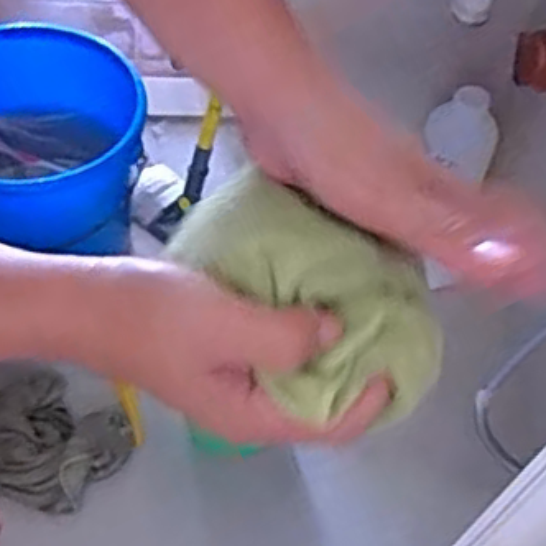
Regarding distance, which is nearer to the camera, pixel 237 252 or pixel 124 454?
pixel 237 252

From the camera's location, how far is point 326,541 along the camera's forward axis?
3.363 feet

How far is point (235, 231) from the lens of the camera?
0.349 metres

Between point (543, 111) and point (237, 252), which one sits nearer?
point (237, 252)

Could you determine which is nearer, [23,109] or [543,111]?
[543,111]

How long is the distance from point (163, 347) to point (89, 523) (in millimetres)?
751

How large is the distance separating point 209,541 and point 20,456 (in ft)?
0.751

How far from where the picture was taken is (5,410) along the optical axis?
1034mm

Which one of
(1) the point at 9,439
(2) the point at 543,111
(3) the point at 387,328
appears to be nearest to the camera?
(3) the point at 387,328

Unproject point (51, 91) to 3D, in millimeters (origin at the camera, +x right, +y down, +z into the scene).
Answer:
(-272, -223, 1149)

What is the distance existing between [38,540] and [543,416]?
1.790 feet

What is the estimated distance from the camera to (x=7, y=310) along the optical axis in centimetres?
34.0

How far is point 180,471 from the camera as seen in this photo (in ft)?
3.472

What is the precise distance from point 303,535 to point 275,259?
75.0 cm

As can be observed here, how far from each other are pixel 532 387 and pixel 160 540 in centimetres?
43.3

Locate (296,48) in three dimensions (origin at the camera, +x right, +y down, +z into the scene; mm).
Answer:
(9, -85, 355)

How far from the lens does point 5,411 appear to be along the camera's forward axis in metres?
1.034

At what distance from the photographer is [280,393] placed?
327mm

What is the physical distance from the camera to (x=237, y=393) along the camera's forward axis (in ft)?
1.087

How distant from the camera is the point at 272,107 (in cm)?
35.2

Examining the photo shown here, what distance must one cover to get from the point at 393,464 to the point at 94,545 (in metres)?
0.342

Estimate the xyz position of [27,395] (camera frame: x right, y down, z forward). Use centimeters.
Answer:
(-27.6, 13.8, 104.0)

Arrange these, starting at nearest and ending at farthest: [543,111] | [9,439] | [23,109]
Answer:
1. [543,111]
2. [9,439]
3. [23,109]
